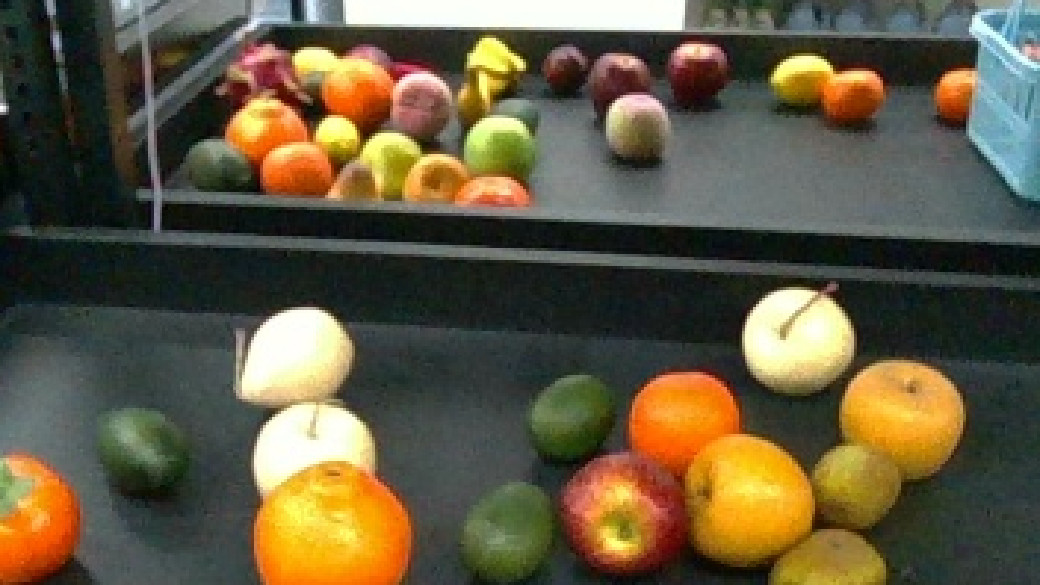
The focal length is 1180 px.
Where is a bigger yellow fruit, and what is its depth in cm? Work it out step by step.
Pixel: (748, 491)
Opposite edges: (750, 435), (750, 565)
Apparent size = 565 − 435 = 130 px
True size ≈ 8.4 cm
Distance = focal length × true size ÷ apparent size = 1180 × 8.4 ÷ 130 = 76.2 cm
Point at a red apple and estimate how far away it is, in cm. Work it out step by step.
Pixel: (624, 506)
Opposite edges: (562, 514), (686, 514)
Apparent size = 686 − 562 = 124 px
True size ≈ 7.8 cm
Distance = focal length × true size ÷ apparent size = 1180 × 7.8 ÷ 124 = 74.2 cm
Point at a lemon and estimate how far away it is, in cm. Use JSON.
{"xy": [802, 78], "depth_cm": 163.8}
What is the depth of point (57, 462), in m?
0.882
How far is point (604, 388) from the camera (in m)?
0.899
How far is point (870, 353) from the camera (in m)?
1.012
